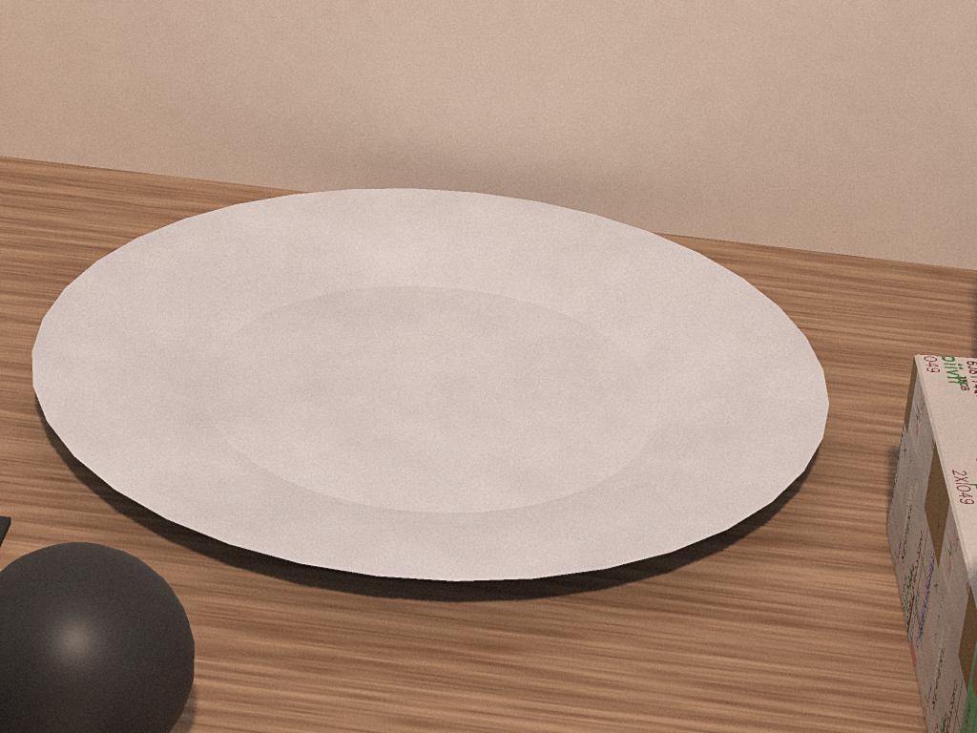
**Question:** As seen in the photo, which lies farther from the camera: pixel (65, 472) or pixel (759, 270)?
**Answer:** pixel (759, 270)

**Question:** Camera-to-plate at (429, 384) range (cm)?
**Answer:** approx. 92.0 cm

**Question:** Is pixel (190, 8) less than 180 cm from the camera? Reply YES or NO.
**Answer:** YES

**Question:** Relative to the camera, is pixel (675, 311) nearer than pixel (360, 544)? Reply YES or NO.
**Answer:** NO

